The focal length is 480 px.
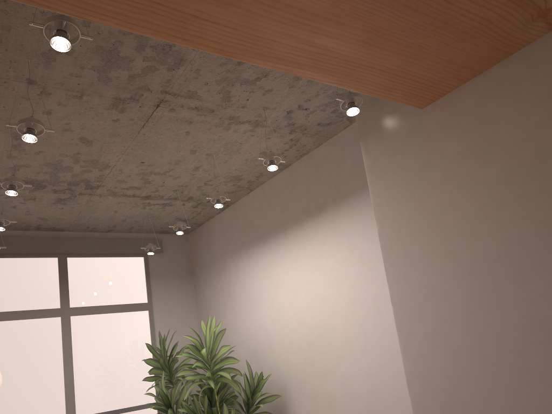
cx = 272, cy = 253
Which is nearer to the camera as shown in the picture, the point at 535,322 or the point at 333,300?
the point at 535,322

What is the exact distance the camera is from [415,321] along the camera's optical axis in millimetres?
2512

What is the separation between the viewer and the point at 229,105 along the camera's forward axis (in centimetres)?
335

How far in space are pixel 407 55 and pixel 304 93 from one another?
1.43 m

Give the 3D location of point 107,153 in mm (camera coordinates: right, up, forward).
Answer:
(-1315, 796, 3794)

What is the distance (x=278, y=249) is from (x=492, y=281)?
278 centimetres

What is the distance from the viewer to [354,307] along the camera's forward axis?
12.8 feet

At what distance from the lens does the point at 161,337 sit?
18.0 ft

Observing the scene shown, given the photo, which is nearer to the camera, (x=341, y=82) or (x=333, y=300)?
(x=341, y=82)

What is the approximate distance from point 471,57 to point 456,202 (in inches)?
25.7

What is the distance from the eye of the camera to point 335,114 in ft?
12.1

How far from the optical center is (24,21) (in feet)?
7.55

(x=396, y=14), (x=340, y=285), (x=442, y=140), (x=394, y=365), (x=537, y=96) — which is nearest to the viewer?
(x=396, y=14)

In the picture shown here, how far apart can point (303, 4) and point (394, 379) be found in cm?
276

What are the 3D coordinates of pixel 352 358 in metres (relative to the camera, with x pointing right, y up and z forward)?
(0.66, -0.86, 3.91)

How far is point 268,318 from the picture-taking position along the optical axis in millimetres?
4919

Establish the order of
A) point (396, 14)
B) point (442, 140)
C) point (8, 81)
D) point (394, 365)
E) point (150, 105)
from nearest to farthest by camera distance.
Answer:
point (396, 14) < point (442, 140) < point (8, 81) < point (150, 105) < point (394, 365)

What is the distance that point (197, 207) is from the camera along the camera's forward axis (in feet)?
17.8

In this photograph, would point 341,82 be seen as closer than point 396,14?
No

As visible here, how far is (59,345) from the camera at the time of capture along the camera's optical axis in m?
5.29

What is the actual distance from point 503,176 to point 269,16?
4.07ft

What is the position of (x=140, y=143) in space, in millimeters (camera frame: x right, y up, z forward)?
(-1028, 857, 3704)

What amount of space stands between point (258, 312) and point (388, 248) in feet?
8.61
